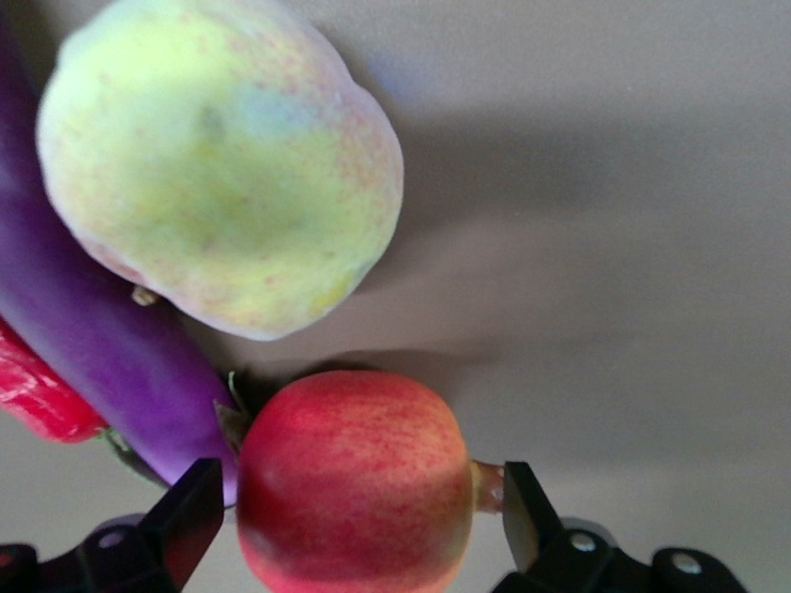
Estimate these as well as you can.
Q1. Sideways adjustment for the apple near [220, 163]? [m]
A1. left 0.021m

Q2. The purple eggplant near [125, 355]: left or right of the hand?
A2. left

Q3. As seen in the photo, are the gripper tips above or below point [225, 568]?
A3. above

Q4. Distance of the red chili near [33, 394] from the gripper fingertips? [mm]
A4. ~112mm

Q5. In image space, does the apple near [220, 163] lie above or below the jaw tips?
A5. above

